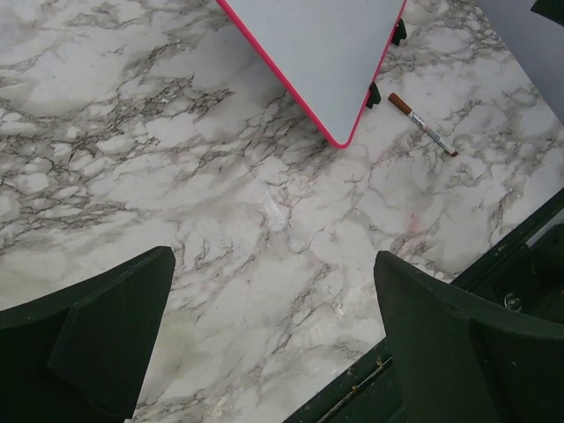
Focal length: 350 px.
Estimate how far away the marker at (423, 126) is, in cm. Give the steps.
Physical size ≈ 14.0 cm
Edges: (390, 95), (455, 155)
Apparent size = √((455 − 390)² + (155 − 95)²) = 88 px
Distance from the camera = focal length × physical size ÷ apparent size = 350 × 14.0 ÷ 88 = 55.7 cm
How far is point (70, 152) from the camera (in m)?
0.385
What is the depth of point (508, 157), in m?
0.583
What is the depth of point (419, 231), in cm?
49.1
